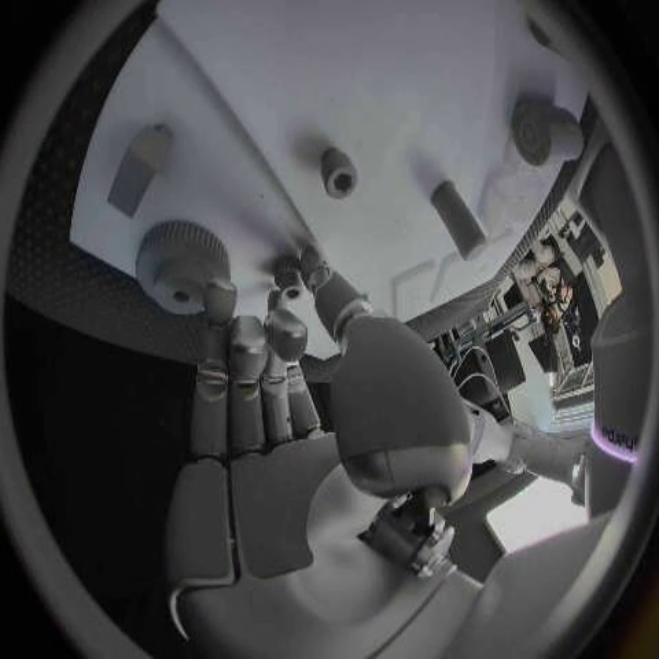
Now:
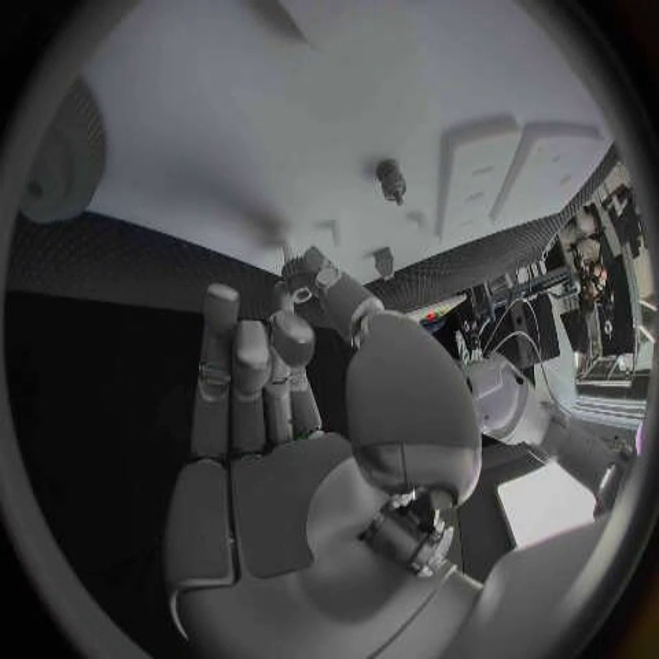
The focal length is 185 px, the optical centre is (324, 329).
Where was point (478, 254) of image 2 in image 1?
[431, 318]
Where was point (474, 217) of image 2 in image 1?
[419, 303]
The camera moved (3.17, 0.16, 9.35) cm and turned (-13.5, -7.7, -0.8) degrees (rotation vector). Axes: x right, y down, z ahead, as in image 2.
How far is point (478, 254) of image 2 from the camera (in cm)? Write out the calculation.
In image 1: (431, 318)
Lens distortion: too large to triangulate
Depth by eye: about 24.7 cm
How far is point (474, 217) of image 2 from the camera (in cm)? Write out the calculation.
In image 1: (419, 303)
Lens distortion: too large to triangulate
Depth by eye: about 13.8 cm
